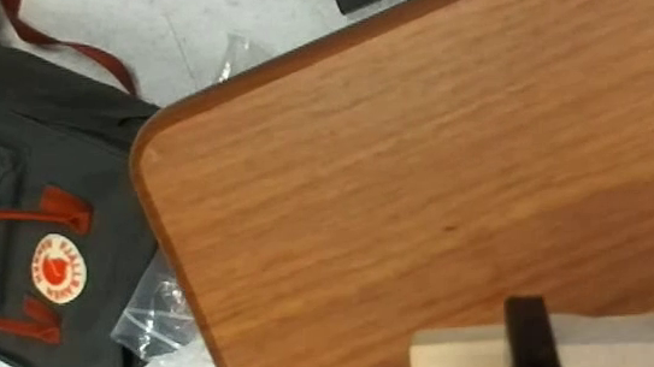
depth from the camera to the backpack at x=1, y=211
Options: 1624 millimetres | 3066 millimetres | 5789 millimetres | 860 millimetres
860 millimetres

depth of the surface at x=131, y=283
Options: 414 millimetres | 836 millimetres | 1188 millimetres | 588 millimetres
836 millimetres

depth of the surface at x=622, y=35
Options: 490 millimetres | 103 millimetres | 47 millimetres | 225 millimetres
225 millimetres

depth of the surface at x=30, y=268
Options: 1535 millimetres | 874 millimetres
874 millimetres

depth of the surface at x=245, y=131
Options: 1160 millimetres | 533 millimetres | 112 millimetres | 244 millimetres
244 millimetres

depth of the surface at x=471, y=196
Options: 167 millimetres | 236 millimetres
236 millimetres

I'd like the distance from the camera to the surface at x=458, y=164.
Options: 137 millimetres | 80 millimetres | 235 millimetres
235 millimetres

